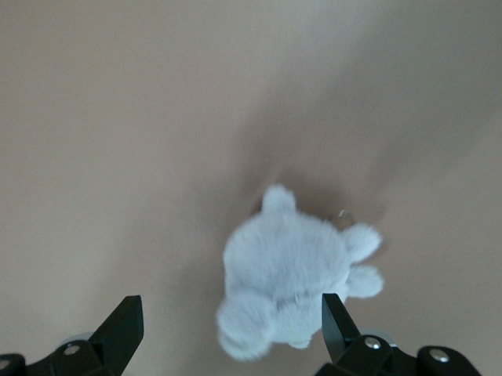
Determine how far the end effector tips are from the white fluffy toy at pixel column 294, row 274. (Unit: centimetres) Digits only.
4.8
